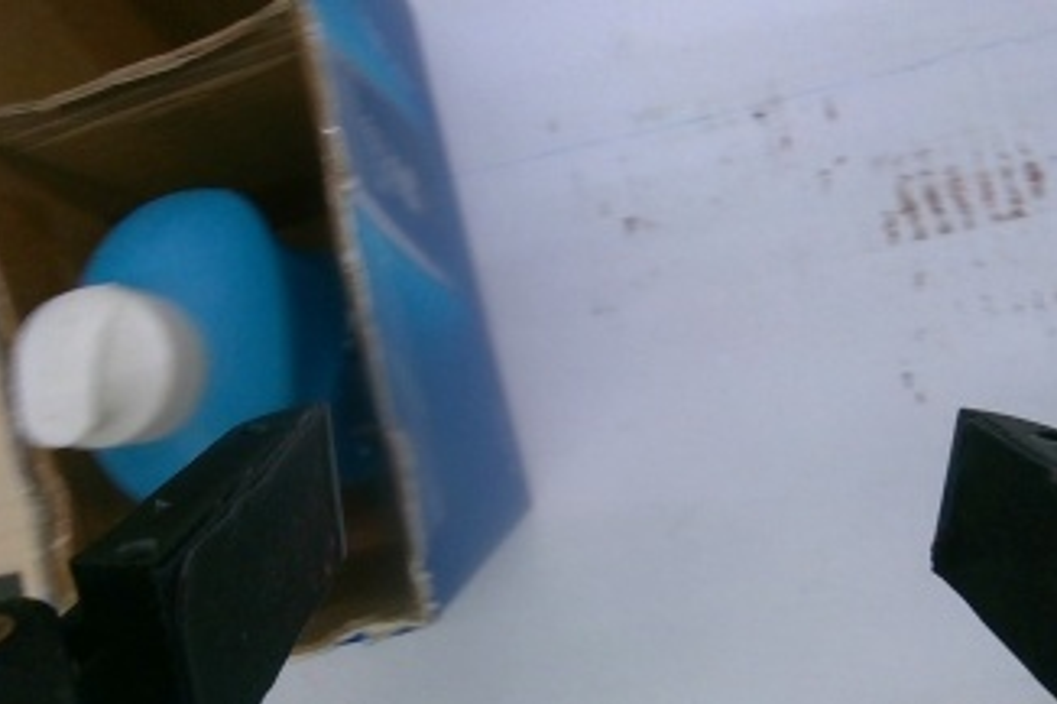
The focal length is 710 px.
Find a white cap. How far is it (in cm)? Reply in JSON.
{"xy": [154, 345], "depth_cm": 14.3}
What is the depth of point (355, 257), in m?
0.166
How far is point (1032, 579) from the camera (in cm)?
7.9
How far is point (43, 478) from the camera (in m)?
0.175
